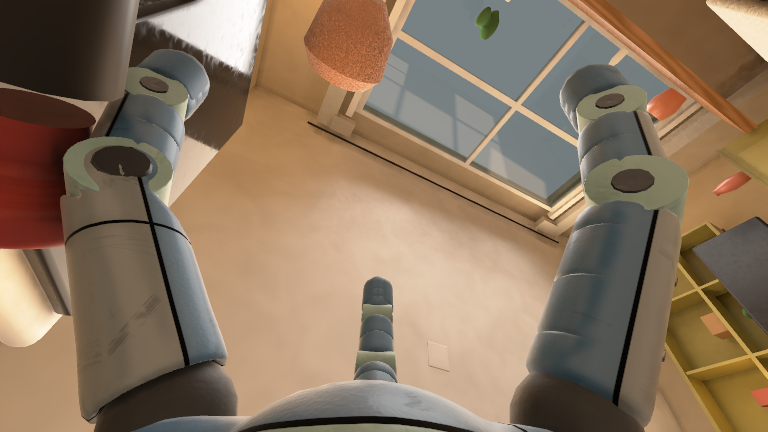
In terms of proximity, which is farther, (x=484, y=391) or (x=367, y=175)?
(x=367, y=175)

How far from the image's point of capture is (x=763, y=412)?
251.7 centimetres

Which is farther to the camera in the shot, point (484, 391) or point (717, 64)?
point (717, 64)

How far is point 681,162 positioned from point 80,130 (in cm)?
511.4

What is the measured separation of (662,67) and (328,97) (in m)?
2.83

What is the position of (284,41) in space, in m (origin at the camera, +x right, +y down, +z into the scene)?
(-0.990, -1.736, 3.010)

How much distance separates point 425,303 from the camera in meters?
2.46

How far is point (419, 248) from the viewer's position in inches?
112.45

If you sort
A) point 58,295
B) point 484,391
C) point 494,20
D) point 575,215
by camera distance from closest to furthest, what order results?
point 58,295 < point 484,391 < point 494,20 < point 575,215

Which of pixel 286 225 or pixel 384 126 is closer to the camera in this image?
pixel 286 225

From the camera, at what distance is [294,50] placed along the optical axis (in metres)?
3.06

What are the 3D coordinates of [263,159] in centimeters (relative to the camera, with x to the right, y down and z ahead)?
(-105.3, -49.4, 264.4)

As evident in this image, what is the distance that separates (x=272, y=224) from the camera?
2.25m

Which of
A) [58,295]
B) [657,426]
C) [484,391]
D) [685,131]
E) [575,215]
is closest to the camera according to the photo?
[58,295]

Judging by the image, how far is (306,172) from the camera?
9.179 feet

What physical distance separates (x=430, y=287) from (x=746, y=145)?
9.785ft

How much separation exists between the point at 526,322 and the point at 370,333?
3.22 metres

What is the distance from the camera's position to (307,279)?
2.10 m

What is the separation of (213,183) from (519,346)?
2.84 metres

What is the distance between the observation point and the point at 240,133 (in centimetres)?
271.9

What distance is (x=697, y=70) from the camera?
2.94 meters

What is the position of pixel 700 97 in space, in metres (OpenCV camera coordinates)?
(2.566, -0.961, 2.453)

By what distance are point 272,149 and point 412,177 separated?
1.61 metres
